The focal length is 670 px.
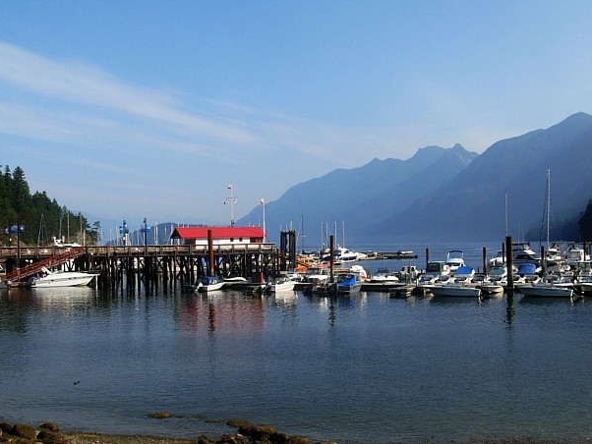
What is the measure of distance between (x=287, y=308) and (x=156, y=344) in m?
21.2

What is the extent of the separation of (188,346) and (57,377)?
988 cm

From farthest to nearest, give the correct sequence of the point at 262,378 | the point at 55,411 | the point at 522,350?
the point at 522,350 → the point at 262,378 → the point at 55,411

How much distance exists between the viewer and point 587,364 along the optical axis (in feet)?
110

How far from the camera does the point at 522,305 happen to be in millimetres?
59523

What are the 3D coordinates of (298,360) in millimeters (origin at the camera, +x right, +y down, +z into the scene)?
(129, 7415, 35511)

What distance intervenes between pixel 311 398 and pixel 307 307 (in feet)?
114

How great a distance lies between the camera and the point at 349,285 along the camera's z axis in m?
72.7

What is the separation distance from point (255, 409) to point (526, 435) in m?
9.95

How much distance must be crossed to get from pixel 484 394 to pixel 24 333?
105 ft

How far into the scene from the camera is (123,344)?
41.3 metres

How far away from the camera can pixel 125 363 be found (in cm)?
3505

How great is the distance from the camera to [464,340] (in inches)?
1645

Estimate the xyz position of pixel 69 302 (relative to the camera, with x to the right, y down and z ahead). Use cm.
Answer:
(-2249, 797, 6583)

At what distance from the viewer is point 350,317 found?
5447 cm

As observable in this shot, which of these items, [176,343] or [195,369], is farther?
[176,343]

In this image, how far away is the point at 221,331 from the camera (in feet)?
152

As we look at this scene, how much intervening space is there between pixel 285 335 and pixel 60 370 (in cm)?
1591

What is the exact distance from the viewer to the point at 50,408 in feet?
86.7

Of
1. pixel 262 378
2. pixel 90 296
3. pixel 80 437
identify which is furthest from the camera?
pixel 90 296

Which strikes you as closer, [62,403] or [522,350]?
[62,403]

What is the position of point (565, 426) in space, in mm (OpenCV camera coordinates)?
(9327, 7093, 23218)

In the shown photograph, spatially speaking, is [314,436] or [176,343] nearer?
[314,436]
